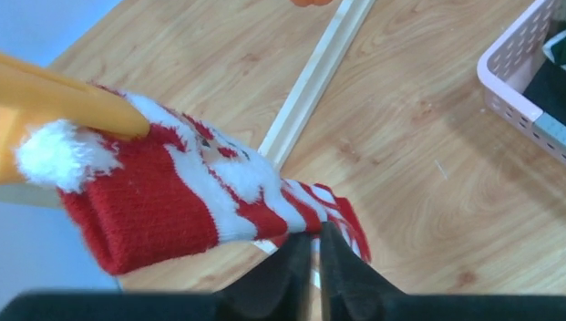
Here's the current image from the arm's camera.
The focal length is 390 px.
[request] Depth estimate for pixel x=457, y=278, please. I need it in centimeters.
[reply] Looks like 34 cm.
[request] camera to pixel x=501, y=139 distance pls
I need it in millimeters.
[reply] Approximately 358 mm.
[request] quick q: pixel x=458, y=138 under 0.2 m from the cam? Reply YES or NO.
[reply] NO
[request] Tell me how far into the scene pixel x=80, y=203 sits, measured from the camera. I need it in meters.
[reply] Pixel x=80, y=203 sits about 0.07 m away.
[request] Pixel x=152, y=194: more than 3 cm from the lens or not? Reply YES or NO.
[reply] YES
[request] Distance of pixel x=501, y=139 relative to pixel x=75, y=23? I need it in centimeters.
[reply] Somewhere around 63 cm.
